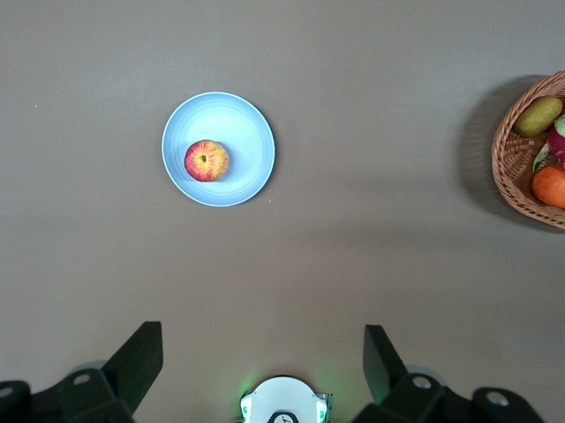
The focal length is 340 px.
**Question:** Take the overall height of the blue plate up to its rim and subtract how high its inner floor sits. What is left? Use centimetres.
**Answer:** 2.1 centimeters

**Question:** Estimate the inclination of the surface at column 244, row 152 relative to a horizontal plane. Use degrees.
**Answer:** 3°

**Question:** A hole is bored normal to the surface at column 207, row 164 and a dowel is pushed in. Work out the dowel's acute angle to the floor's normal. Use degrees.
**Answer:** 7°

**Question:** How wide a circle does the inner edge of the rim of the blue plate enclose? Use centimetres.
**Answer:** 18.6 centimeters

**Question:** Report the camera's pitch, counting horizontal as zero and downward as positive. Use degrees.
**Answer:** 76°

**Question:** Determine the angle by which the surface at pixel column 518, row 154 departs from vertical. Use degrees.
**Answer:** 85°

